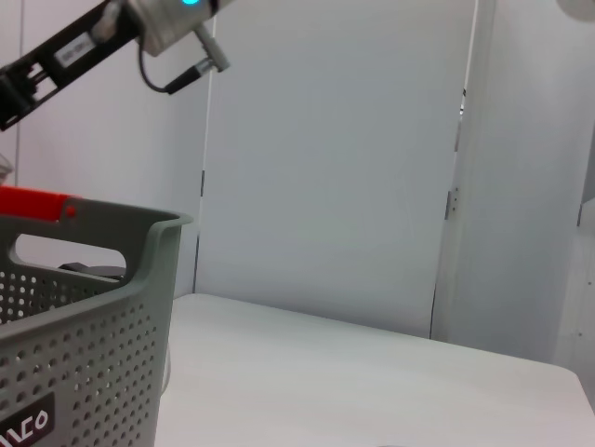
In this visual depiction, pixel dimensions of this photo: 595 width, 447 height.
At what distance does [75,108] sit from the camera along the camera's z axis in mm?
641

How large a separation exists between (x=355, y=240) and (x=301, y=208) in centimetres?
10.1

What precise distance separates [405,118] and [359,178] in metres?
0.11

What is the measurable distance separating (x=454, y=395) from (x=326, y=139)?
42.6 centimetres

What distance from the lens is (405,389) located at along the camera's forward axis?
642mm

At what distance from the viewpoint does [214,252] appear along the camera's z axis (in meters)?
0.96

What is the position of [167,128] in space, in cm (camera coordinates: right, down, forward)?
(-18.1, -14.3, 82.8)

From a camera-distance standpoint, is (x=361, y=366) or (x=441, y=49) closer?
(x=361, y=366)

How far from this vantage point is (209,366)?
0.65 meters

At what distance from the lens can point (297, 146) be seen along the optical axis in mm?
899

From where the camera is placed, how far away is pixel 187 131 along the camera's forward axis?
0.88 meters

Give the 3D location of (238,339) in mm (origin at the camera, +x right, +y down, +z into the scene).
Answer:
(-71, 149, 752)

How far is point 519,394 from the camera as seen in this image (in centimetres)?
66.7

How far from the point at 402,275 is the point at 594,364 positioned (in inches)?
35.82

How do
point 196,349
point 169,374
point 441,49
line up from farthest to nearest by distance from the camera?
1. point 441,49
2. point 196,349
3. point 169,374

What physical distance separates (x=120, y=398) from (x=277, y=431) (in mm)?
203

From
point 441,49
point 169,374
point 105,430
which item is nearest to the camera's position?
point 105,430

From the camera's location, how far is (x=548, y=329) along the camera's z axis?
0.96m

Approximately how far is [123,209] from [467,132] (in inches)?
22.50

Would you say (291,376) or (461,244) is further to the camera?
(461,244)

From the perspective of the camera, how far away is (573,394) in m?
0.68

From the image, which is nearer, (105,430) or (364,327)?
(105,430)

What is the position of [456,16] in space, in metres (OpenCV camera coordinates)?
(0.235, -0.301, 0.818)
